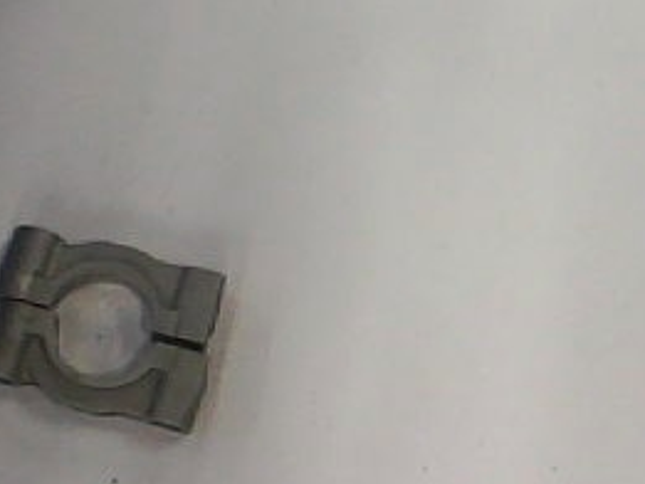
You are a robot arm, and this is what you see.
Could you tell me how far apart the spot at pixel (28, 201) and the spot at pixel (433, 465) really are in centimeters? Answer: The distance separating the spot at pixel (28, 201) and the spot at pixel (433, 465) is roughly 12.2 centimetres.
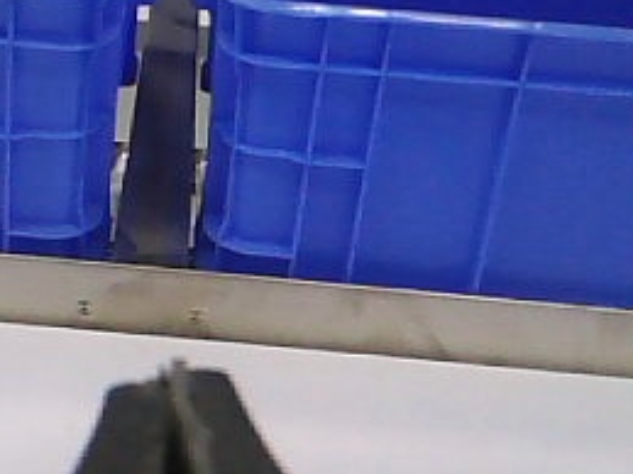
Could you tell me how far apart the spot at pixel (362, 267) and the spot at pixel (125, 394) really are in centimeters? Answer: The distance separating the spot at pixel (362, 267) and the spot at pixel (125, 394) is roughly 50.8 centimetres.
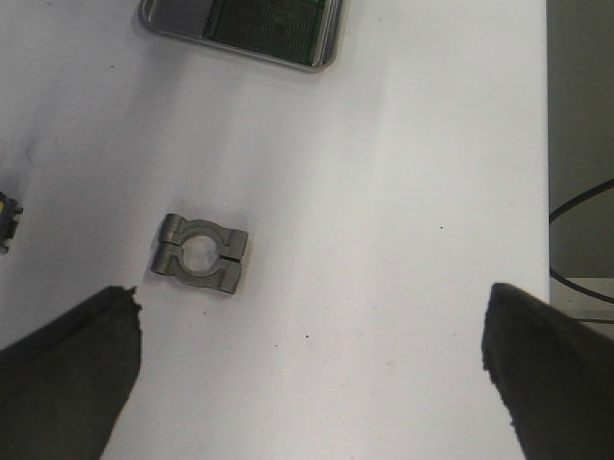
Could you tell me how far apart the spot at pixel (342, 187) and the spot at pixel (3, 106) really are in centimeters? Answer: The distance separating the spot at pixel (342, 187) and the spot at pixel (3, 106) is roughly 23.1 centimetres.
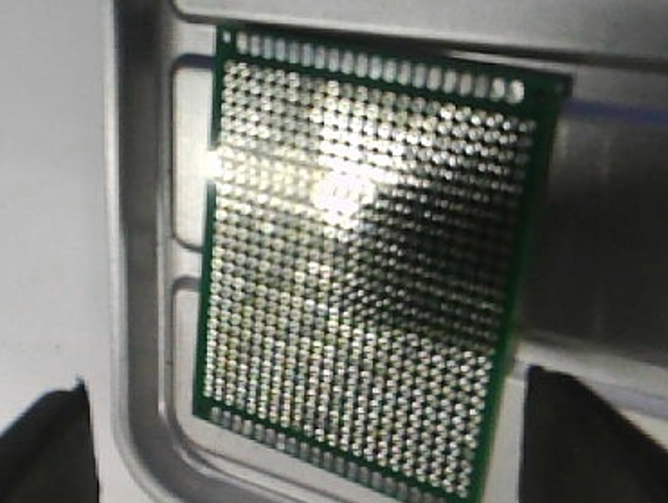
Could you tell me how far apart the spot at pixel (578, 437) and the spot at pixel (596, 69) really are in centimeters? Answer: The distance separating the spot at pixel (578, 437) and the spot at pixel (596, 69) is roughly 5.7 centimetres.
